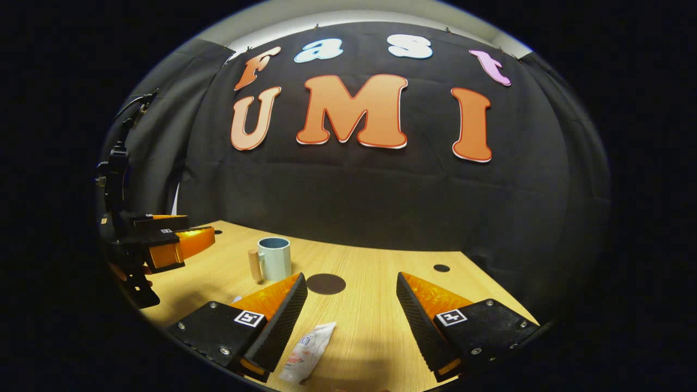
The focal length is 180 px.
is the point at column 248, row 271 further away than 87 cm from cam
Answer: No
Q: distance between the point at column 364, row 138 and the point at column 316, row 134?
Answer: approx 16.1 cm
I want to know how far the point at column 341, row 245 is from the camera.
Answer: The point at column 341, row 245 sits about 60.3 cm away.
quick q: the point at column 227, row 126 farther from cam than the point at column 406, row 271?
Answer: Yes
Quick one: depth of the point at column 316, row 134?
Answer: Its depth is about 52.8 cm.
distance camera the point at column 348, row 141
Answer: Approximately 51.3 cm.
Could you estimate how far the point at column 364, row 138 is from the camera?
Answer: Its depth is about 49.7 cm.
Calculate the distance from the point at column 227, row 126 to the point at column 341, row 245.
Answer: Around 82.9 cm.
